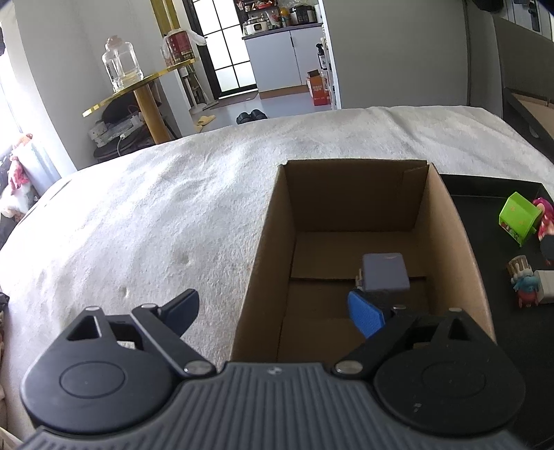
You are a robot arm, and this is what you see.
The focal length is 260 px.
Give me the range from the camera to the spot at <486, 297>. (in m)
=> 0.102 m
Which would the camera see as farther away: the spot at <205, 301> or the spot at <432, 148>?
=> The spot at <432, 148>
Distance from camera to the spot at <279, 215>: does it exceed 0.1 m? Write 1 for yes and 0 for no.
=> 1
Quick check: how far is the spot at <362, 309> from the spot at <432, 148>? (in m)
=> 0.417 m
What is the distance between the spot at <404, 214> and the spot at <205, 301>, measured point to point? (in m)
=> 0.222 m
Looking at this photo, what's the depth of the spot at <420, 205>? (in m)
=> 0.221 m
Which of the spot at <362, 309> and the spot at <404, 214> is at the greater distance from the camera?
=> The spot at <404, 214>
